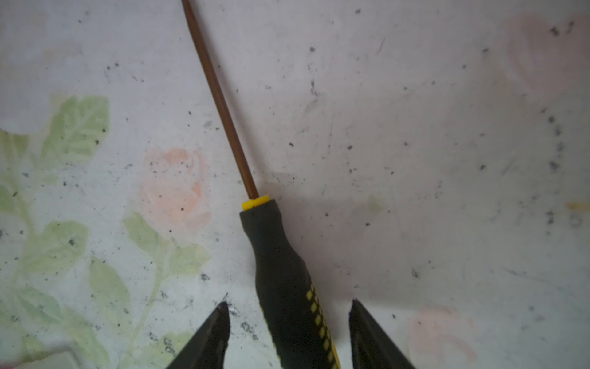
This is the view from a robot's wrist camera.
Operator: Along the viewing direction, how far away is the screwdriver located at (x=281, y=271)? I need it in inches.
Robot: About 3.6 inches.
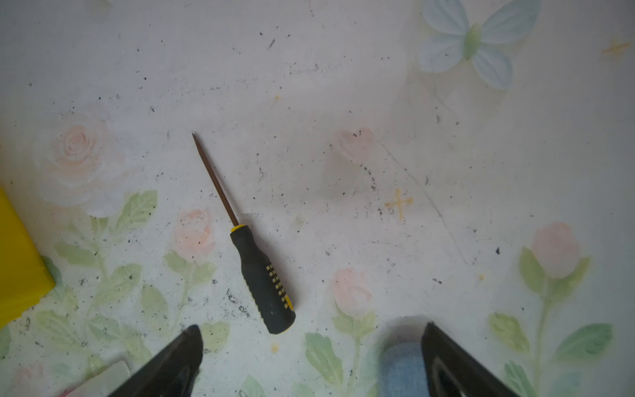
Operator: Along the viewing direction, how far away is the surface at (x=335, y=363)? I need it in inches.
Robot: About 8.2 inches.
